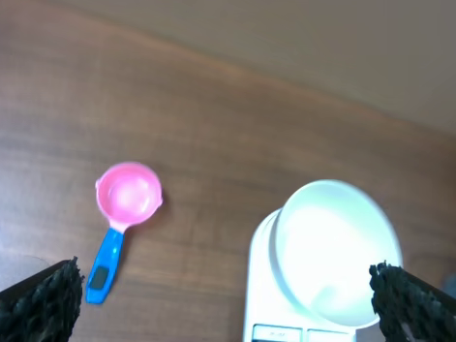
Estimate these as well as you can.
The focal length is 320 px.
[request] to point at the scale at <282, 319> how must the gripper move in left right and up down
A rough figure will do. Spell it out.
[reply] Right two inches and down ten inches.
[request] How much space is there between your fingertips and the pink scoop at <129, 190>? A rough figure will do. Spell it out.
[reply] Thirteen inches.
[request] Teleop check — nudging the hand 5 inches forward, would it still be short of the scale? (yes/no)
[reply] Yes.
